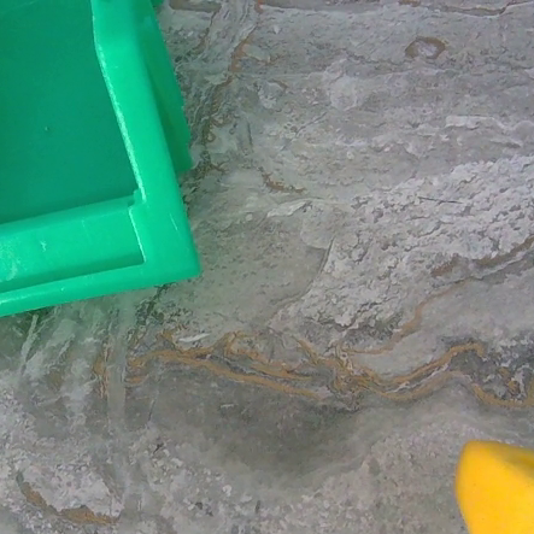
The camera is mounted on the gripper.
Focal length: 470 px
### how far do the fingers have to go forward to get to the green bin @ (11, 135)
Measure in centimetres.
Around 14.7 cm forward.

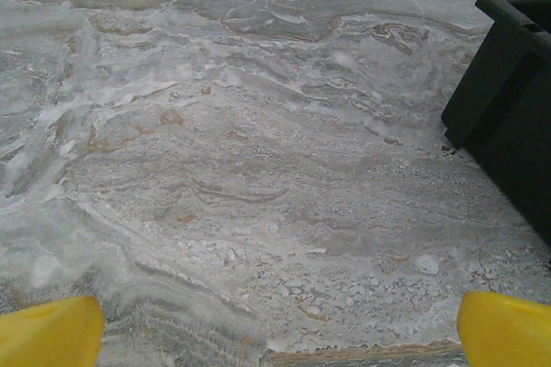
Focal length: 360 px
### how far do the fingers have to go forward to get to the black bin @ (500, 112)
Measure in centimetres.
Around 12.0 cm forward.

